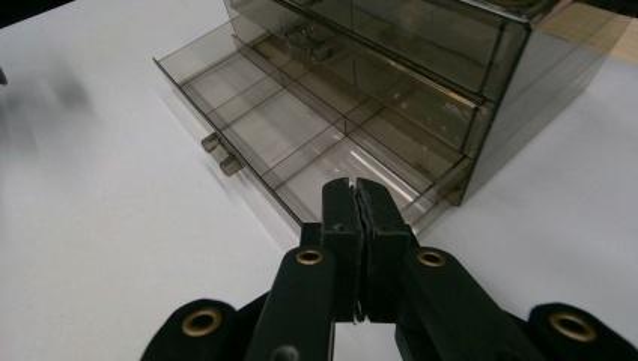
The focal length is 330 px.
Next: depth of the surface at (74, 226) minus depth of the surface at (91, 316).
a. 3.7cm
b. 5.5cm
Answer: a.
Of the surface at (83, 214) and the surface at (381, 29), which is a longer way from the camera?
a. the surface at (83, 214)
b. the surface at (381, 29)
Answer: a.
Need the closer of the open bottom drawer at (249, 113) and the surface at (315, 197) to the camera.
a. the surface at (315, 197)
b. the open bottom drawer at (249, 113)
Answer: a.
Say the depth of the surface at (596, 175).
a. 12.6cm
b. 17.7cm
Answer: b.
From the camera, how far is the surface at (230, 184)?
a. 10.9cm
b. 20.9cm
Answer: b.
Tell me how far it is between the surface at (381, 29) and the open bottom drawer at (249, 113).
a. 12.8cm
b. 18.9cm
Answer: a.
